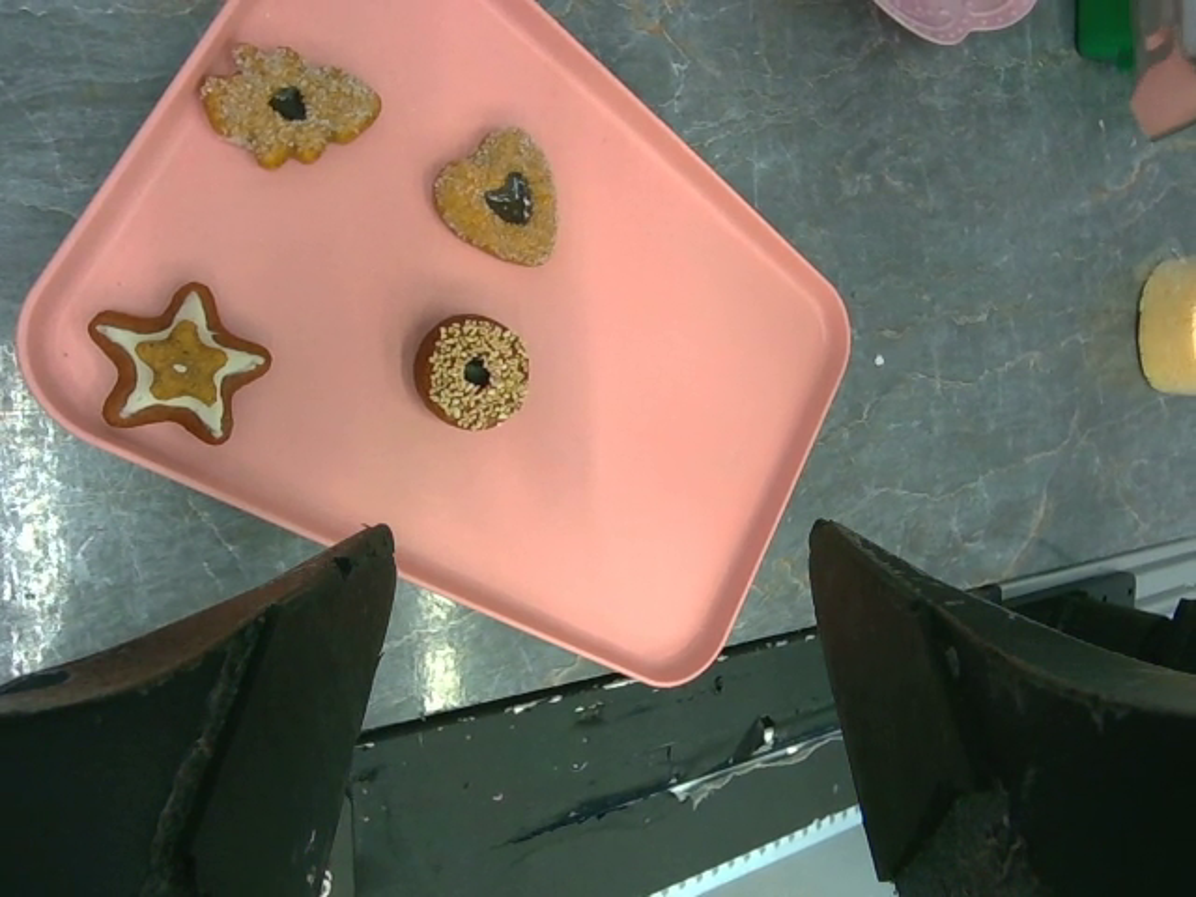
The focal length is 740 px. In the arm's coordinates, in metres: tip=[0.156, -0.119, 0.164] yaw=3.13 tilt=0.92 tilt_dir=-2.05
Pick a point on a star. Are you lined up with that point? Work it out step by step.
Star: at (180, 365)
Going straight down, the gripper lands at: (398, 475)
Error right in the picture ≈ -0.072 m
Error up in the picture ≈ 0.041 m
Picture right, in the arm's axes = (cos(yaw), sin(yaw)) = (cos(3.13), sin(3.13)) = (-1.000, 0.012)
Picture up, in the arm's axes = (-sin(yaw), cos(yaw)) = (-0.012, -1.000)
Move = error right * picture right + error up * picture up = -0.072 * (-1.000, 0.012) + 0.041 * (-0.012, -1.000) = (0.072, -0.042) m
Target = tip + move = (0.156, -0.119) + (0.072, -0.042) = (0.228, -0.161) m
Distance to move = sqrt(0.072^2 + (-0.042)^2) = 0.083 m
Lined up (within 0.02 m)? 0.083 >= 0.02, so no
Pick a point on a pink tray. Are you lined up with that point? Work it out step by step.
Pink tray: at (604, 522)
Going straight down, the gripper lands at: (398, 475)
Error right in the picture ≈ 0.092 m
Error up in the picture ≈ -0.027 m
Picture right, in the arm's axes = (cos(yaw), sin(yaw)) = (cos(3.13), sin(3.13)) = (-1.000, 0.012)
Picture up, in the arm's axes = (-sin(yaw), cos(yaw)) = (-0.012, -1.000)
Move = error right * picture right + error up * picture up = 0.092 * (-1.000, 0.012) + (-0.027) * (-0.012, -1.000) = (-0.092, 0.028) m
Target = tip + move = (0.156, -0.119) + (-0.092, 0.028) = (0.064, -0.091) m
Distance to move = sqrt((-0.092)^2 + 0.028^2) = 0.096 m
Lined up (within 0.02 m)? 0.096 >= 0.02, so no
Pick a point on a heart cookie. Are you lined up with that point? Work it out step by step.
Heart cookie: at (496, 195)
Going straight down, the gripper lands at: (398, 475)
Error right in the picture ≈ 0.037 m
Error up in the picture ≈ 0.108 m
Picture right, in the arm's axes = (cos(yaw), sin(yaw)) = (cos(3.13), sin(3.13)) = (-1.000, 0.012)
Picture up, in the arm's axes = (-sin(yaw), cos(yaw)) = (-0.012, -1.000)
Move = error right * picture right + error up * picture up = 0.037 * (-1.000, 0.012) + 0.108 * (-0.012, -1.000) = (-0.038, -0.108) m
Target = tip + move = (0.156, -0.119) + (-0.038, -0.108) = (0.118, -0.227) m
Distance to move = sqrt((-0.038)^2 + (-0.108)^2) = 0.114 m
Lined up (within 0.02 m)? 0.114 >= 0.02, so no
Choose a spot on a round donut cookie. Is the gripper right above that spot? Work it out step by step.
Round donut cookie: at (471, 363)
Going straight down, the gripper lands at: (398, 475)
Error right in the picture ≈ 0.025 m
Error up in the picture ≈ 0.043 m
Picture right, in the arm's axes = (cos(yaw), sin(yaw)) = (cos(3.13), sin(3.13)) = (-1.000, 0.012)
Picture up, in the arm's axes = (-sin(yaw), cos(yaw)) = (-0.012, -1.000)
Move = error right * picture right + error up * picture up = 0.025 * (-1.000, 0.012) + 0.043 * (-0.012, -1.000) = (-0.026, -0.043) m
Target = tip + move = (0.156, -0.119) + (-0.026, -0.043) = (0.130, -0.162) m
Distance to move = sqrt((-0.026)^2 + (-0.043)^2) = 0.050 m
Lined up (within 0.02 m)? 0.050 >= 0.02, so no
